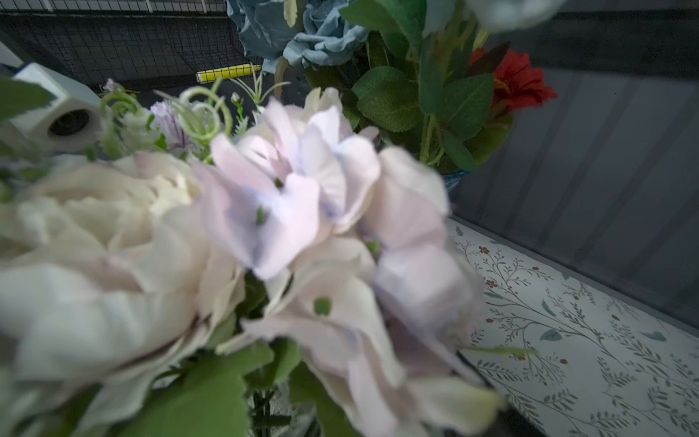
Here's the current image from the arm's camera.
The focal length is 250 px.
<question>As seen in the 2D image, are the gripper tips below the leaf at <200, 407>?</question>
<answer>no</answer>
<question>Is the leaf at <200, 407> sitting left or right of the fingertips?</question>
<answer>left</answer>
